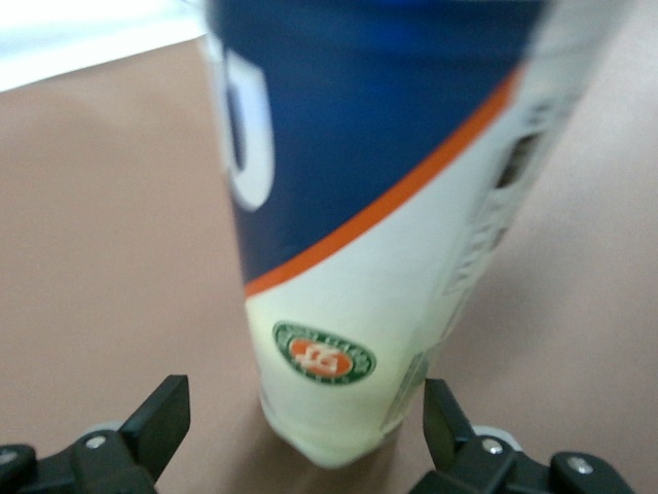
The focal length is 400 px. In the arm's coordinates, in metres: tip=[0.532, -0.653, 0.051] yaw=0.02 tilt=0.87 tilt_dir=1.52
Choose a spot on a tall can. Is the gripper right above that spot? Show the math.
Tall can: pixel (389, 128)
Going straight down, the gripper lands at: (307, 402)
Gap right in the image ≈ 0.012 m
Gap up in the image ≈ -0.008 m, after correcting for the viewing angle (in raw pixels, the point is above the landing spot)
Image right, in the arm's axes = (cos(yaw), sin(yaw)) = (cos(0.02), sin(0.02)) = (1.000, 0.020)
Image up, in the arm's axes = (-sin(yaw), cos(yaw)) = (-0.020, 1.000)
Move = gap right × image right + gap up × image up = 0.012 × (1.000, 0.020) + (-0.008) × (-0.020, 1.000) = (0.012, -0.008) m
Goal = tip + move = (0.532, -0.653) + (0.012, -0.008) = (0.544, -0.661) m
Length of the move = √(0.012² + (-0.008)²) = 0.014 m
Lined up (within 0.02 m)? 0.014 < 0.02, so yes
